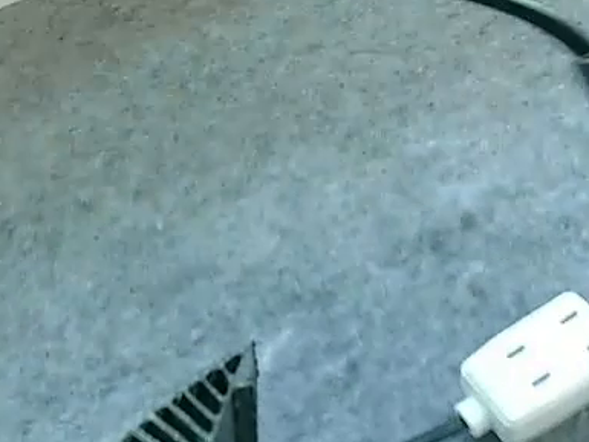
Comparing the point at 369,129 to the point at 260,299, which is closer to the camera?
the point at 260,299

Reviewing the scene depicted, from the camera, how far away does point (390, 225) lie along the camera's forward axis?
0.887ft

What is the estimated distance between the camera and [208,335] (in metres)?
0.260

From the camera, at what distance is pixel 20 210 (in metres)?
0.320

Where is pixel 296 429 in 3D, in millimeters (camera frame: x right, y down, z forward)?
(1, 71, 233)

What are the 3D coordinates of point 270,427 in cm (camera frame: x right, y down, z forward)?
(-0.8, 7.1, 23.5)

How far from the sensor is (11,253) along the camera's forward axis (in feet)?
1.006

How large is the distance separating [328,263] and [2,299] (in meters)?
0.141

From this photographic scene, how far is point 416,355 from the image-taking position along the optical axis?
238 mm

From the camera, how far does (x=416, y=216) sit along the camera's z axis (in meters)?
0.270

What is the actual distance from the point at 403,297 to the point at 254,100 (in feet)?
0.417

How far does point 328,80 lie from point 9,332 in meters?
0.178

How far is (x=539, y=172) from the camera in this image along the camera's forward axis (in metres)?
0.270

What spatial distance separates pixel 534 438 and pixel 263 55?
0.216 meters

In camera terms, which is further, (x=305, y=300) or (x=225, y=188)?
(x=225, y=188)

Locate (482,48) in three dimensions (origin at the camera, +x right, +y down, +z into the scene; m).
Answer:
(0.083, -0.076, 0.313)

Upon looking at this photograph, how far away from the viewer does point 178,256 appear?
0.934 feet

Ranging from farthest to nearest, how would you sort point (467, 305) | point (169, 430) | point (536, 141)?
point (536, 141) > point (467, 305) > point (169, 430)

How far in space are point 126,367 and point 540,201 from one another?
0.169 m

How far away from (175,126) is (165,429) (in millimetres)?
244

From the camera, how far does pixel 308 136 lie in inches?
12.06

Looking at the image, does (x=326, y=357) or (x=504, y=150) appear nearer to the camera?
(x=326, y=357)

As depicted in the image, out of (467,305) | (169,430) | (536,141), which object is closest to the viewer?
(169,430)
